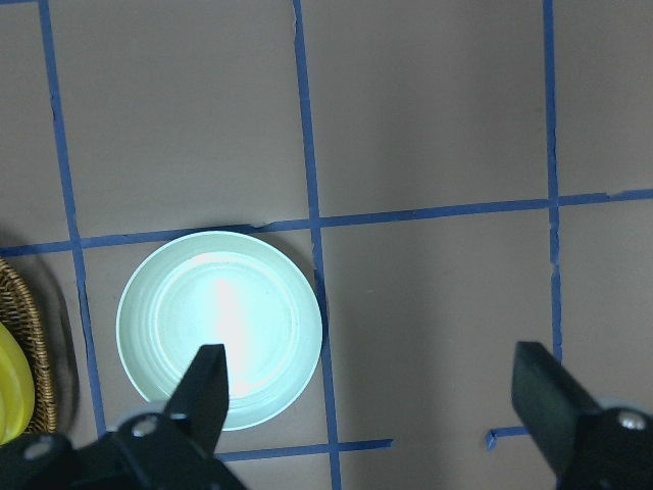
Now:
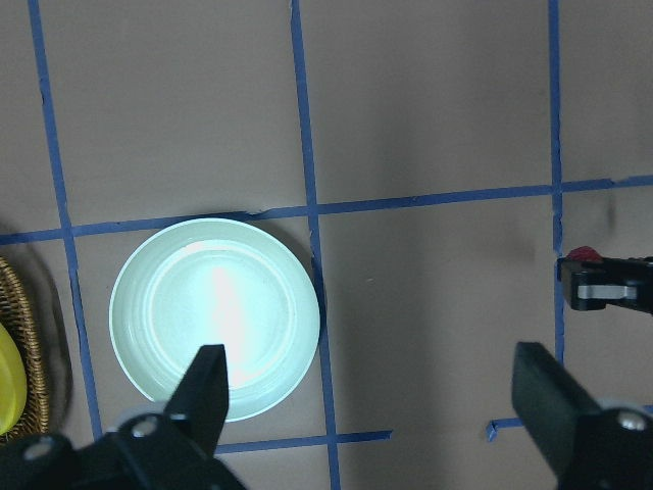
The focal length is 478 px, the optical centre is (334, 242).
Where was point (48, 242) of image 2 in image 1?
[57, 254]
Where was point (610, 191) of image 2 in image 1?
[605, 205]
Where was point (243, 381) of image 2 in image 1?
[246, 389]
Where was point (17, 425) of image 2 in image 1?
[25, 433]
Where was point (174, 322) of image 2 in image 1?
[180, 332]
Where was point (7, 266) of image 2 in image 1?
[18, 278]
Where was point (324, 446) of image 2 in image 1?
[326, 454]
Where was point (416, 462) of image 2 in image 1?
[417, 471]
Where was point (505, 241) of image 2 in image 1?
[503, 253]
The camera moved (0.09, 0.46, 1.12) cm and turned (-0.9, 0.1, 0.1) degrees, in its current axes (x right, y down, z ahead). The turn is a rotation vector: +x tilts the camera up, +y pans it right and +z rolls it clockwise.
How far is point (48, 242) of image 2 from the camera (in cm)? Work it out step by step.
Same point in image 1: (57, 254)
Lens distortion: small
Corrected for the turn = (57, 254) rotated by (0.9, -0.1, -0.1) degrees = (56, 247)
Parallax in x = 56 - 48 = 8 px, too small to triangulate
Depth: about 46.2 cm
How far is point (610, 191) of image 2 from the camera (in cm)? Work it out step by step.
Same point in image 1: (605, 205)
Lens distortion: small
Corrected for the turn = (605, 205) rotated by (0.9, -0.1, -0.1) degrees = (604, 197)
Parallax in x = 604 - 610 = -6 px, too small to triangulate
Depth: about 46.7 cm
